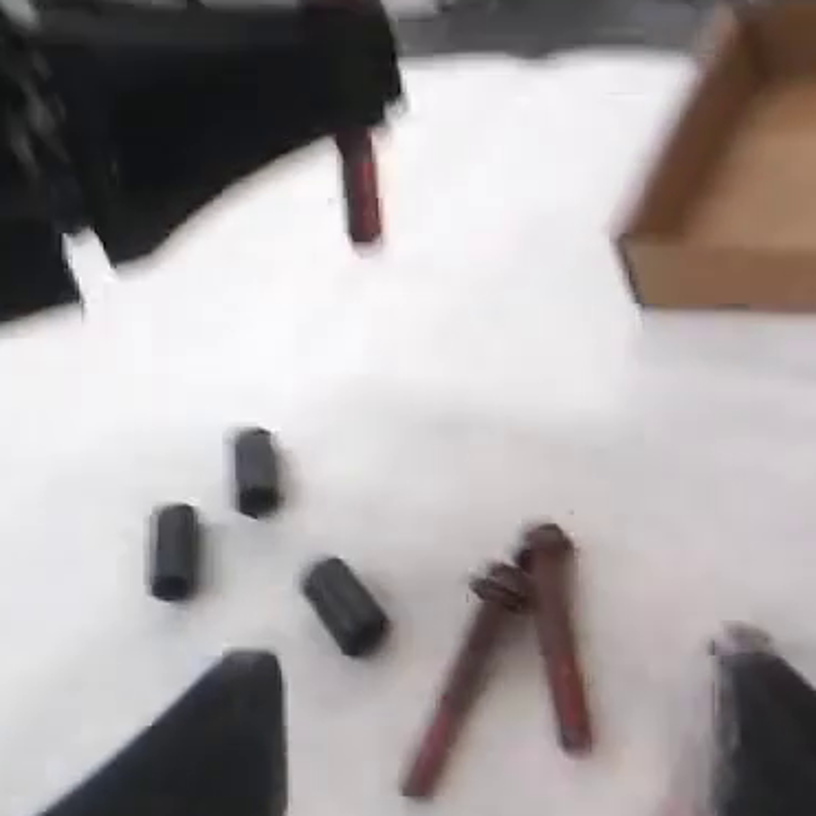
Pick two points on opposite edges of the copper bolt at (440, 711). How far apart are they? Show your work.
Real span ≈ 7.3 cm
Endpoints: (402, 789), (513, 567)
Span in pixels = sqrt((513 - 402)^2 + (789 - 567)^2) = 248 px
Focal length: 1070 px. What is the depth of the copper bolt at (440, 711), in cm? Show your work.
Depth = focal length * real span / span in pixels = 1070 * 7.3 / 248 = 31.5 cm
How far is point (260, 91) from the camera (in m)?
0.22
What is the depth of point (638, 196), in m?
0.40
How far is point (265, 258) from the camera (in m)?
0.51
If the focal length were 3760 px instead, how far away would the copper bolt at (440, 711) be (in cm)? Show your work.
Depth = focal length * real span / span in pixels = 3760 * 7.3 / 248 = 110.7 cm
